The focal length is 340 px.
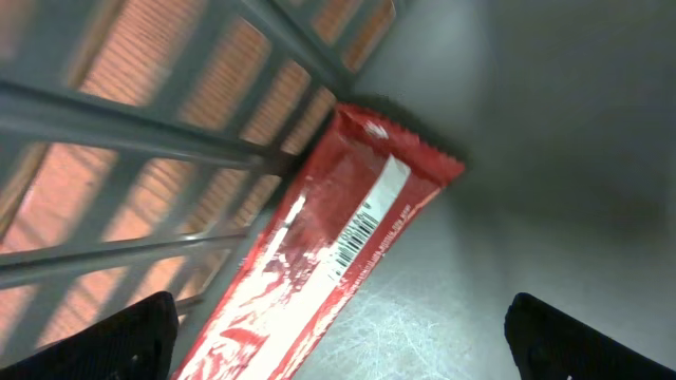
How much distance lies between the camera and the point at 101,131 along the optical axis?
2.57 inches

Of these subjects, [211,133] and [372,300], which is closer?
[211,133]

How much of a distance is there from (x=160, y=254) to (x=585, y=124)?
151 millimetres

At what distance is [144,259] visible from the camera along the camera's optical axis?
10.3 cm

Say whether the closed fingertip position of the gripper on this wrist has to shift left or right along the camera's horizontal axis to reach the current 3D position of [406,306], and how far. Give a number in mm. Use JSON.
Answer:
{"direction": "right", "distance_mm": 27}

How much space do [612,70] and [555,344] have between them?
0.100m

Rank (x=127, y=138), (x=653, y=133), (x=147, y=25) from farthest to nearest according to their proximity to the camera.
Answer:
(x=147, y=25) > (x=653, y=133) > (x=127, y=138)

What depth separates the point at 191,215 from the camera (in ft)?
0.347

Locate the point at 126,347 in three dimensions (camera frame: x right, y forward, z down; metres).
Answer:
(-0.047, 0.074, 0.035)

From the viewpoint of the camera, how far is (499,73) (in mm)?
128

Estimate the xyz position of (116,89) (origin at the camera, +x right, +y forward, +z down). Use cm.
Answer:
(-14.1, 21.3, -6.4)

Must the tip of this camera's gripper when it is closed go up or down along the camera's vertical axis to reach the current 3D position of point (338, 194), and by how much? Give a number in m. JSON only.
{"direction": "up", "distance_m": 0.032}

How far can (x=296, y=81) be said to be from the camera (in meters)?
0.105

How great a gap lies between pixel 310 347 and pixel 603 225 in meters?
0.120

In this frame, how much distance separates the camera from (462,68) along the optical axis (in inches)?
5.14

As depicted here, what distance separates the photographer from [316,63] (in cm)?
10.7

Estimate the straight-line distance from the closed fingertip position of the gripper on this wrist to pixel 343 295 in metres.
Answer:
0.038

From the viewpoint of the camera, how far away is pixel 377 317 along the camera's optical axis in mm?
143

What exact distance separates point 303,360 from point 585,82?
0.152m

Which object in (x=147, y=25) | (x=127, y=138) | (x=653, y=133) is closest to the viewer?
(x=127, y=138)

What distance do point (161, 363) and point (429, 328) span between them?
0.096 metres

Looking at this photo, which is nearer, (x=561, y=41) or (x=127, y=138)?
(x=127, y=138)

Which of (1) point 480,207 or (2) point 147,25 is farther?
(2) point 147,25

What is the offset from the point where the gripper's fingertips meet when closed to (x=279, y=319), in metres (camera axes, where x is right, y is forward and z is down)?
(-0.024, 0.043, 0.018)

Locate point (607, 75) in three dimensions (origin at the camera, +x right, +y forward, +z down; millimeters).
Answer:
(94, 119, -41)

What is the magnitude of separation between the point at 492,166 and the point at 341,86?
0.064 metres

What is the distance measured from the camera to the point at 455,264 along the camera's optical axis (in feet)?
0.440
